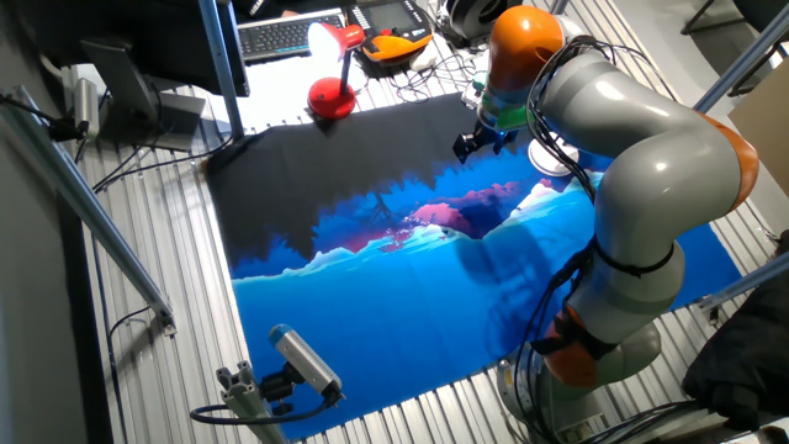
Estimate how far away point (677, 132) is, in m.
0.746
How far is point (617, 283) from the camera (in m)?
0.844
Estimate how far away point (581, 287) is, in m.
0.932
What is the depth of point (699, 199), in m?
0.700
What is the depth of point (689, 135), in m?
0.728
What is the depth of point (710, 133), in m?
0.730
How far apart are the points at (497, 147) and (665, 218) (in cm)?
65.3
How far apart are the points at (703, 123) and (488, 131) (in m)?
0.495
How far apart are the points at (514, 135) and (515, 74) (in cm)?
29.2
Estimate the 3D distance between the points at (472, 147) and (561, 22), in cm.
34.8
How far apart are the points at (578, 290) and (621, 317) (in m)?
0.087
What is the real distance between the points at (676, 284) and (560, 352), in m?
0.226
